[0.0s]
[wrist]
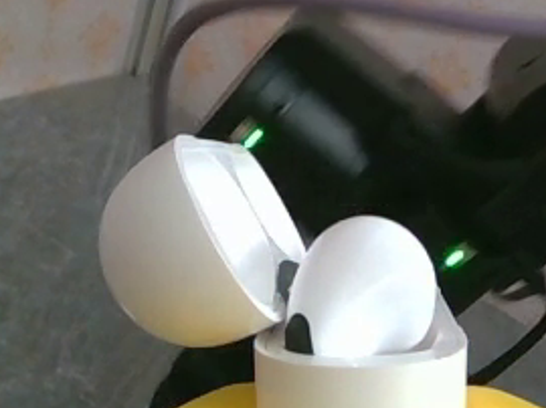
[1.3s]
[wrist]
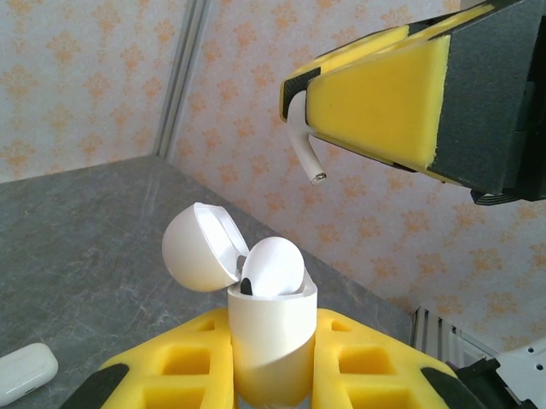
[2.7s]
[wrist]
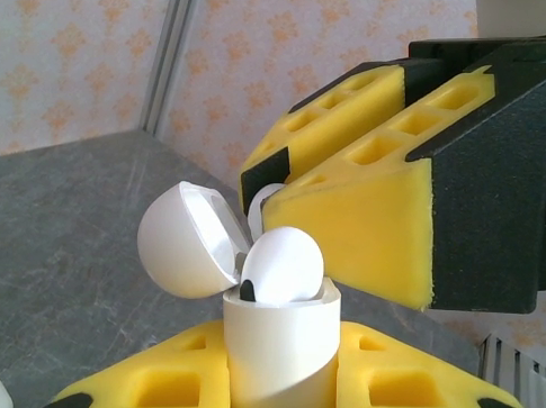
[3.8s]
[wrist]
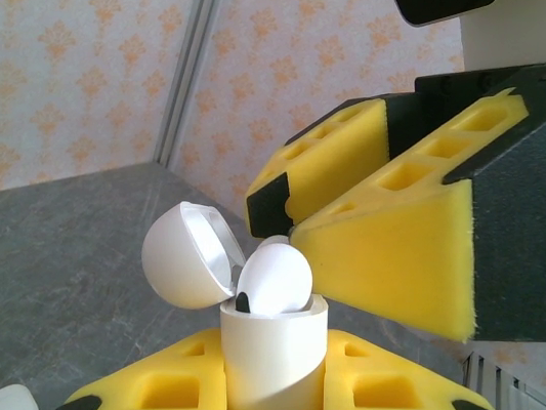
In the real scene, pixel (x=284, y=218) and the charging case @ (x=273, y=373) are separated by 65 mm, point to point.
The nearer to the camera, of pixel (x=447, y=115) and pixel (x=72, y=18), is pixel (x=447, y=115).
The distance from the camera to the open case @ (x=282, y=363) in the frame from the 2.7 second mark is 70 mm.
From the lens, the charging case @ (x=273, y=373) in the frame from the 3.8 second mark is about 70 mm away.
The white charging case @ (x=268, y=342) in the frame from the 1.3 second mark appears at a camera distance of 70 mm.
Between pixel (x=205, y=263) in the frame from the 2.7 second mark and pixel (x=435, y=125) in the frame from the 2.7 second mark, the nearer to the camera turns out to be pixel (x=205, y=263) in the frame from the 2.7 second mark.
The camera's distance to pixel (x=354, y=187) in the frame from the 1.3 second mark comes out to 701 mm.
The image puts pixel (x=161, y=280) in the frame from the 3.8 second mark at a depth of 75 mm.
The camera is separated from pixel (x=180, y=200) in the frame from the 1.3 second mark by 710 mm.
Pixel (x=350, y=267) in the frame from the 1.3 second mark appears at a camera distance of 751 mm.
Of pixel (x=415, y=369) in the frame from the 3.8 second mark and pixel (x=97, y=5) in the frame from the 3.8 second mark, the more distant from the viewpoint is pixel (x=97, y=5) in the frame from the 3.8 second mark.
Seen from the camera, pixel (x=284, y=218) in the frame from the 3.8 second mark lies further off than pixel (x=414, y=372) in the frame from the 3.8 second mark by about 60 mm.
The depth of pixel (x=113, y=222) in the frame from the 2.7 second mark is 600 mm.
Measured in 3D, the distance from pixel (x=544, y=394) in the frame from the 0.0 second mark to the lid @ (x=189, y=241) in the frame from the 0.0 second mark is 634 mm.
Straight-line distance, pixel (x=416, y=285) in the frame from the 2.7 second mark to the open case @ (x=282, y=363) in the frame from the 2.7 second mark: 39 mm.
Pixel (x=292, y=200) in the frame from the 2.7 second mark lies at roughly 99 mm from the camera.
